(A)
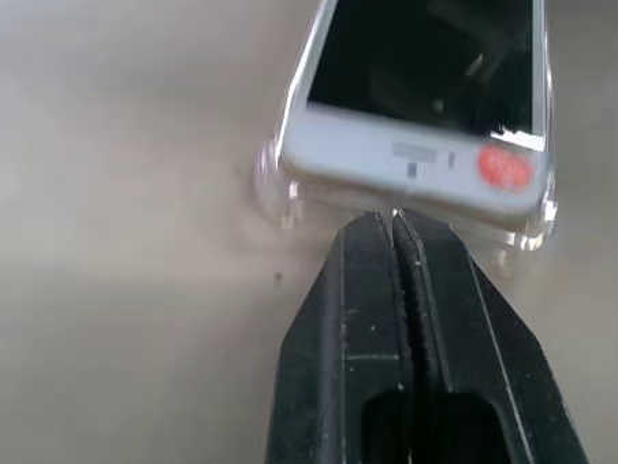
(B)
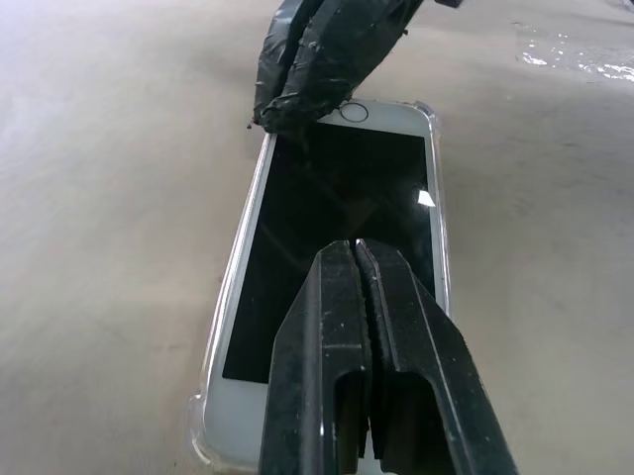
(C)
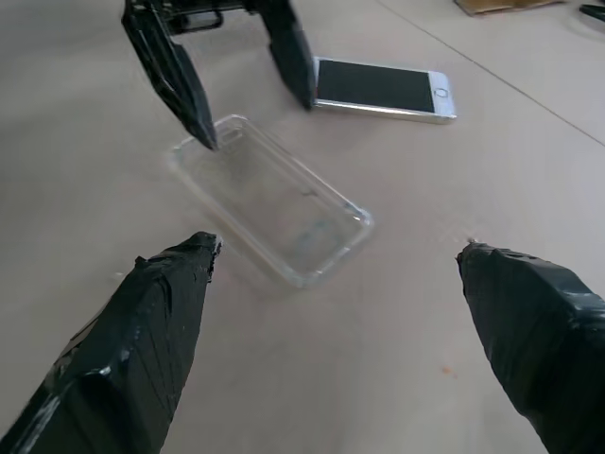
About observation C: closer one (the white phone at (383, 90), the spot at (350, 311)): The spot at (350, 311)
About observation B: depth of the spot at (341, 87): 0.107 meters
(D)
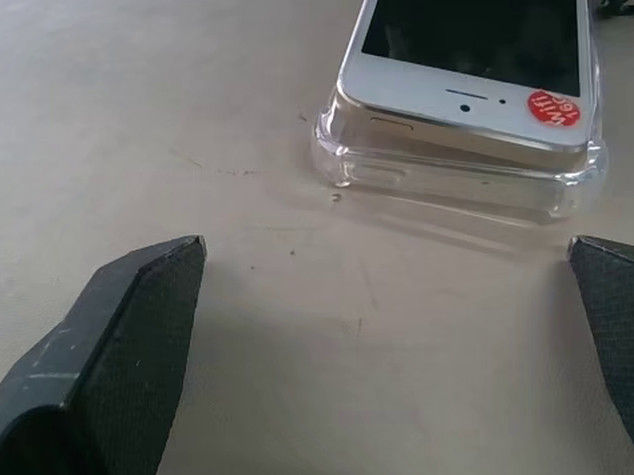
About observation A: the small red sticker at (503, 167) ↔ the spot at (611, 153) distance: 0.033 meters
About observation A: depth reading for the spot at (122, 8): 0.135 meters
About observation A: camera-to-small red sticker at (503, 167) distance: 0.105 meters
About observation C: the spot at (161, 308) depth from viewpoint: 0.068 meters
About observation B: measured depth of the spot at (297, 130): 0.137 meters
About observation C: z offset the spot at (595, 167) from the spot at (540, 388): 0.182 meters
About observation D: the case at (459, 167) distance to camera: 0.110 meters
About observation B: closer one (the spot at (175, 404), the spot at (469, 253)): The spot at (175, 404)
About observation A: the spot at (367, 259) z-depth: 0.081 meters
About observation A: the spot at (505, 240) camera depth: 0.103 meters
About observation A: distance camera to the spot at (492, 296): 0.069 meters
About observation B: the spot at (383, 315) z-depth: 0.063 meters
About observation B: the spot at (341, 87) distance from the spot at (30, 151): 0.098 meters
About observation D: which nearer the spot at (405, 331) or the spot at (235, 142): The spot at (405, 331)
